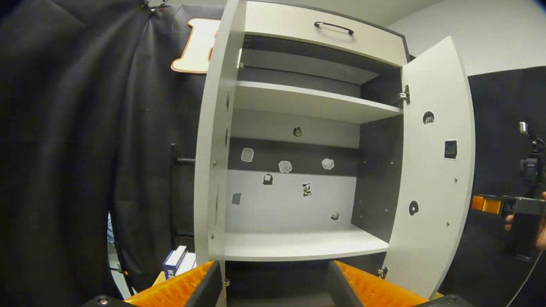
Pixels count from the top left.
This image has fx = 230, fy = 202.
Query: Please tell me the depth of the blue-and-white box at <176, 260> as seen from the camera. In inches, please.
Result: The blue-and-white box at <176, 260> sits about 19.7 inches away.
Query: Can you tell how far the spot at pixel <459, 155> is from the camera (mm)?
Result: 331 millimetres.
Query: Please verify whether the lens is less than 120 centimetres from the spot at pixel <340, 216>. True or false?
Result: True.
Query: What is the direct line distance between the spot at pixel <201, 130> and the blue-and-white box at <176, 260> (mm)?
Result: I get 504 millimetres.
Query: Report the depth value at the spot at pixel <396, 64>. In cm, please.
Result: About 52.2 centimetres.
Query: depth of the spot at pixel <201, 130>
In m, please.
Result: It's 0.203 metres away.
